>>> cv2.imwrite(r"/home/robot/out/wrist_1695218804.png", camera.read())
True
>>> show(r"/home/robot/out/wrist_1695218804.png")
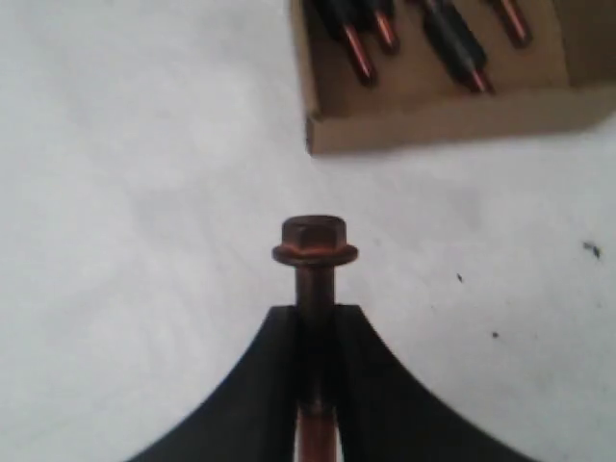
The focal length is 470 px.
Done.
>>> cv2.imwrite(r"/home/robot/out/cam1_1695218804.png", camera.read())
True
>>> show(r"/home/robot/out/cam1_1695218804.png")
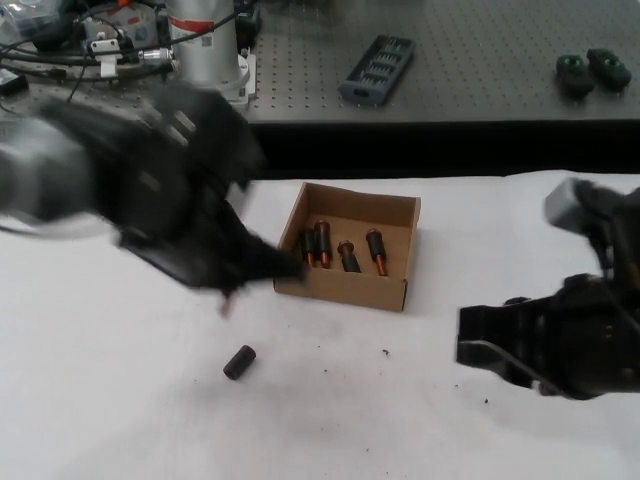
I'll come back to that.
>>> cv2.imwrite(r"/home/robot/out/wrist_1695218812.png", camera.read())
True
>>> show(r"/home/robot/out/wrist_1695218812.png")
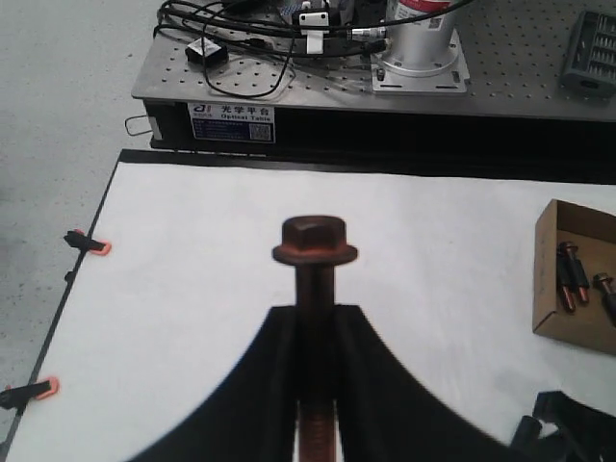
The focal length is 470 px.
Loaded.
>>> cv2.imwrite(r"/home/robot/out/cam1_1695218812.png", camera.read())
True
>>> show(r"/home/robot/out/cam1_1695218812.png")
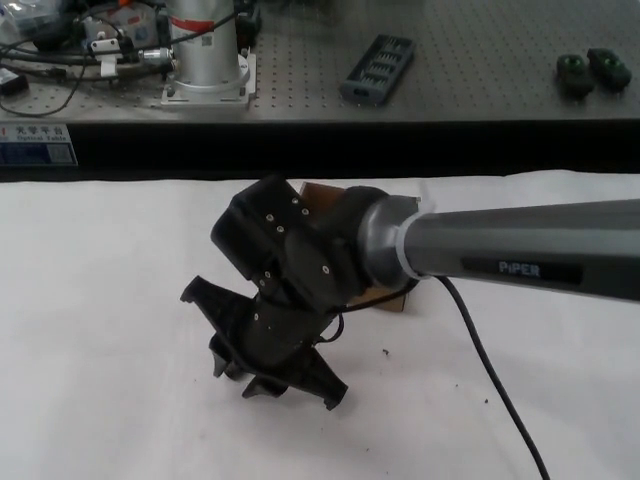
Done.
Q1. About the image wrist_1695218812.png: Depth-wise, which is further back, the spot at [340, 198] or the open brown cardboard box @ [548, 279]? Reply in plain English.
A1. The spot at [340, 198] is further away.

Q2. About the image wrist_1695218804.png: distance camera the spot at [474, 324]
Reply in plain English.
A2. 24.2 cm from the camera.

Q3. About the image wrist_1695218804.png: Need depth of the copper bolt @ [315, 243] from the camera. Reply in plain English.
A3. The copper bolt @ [315, 243] sits about 10.2 cm away.

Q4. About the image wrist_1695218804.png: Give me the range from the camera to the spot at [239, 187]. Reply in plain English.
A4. Maybe 24.8 cm.

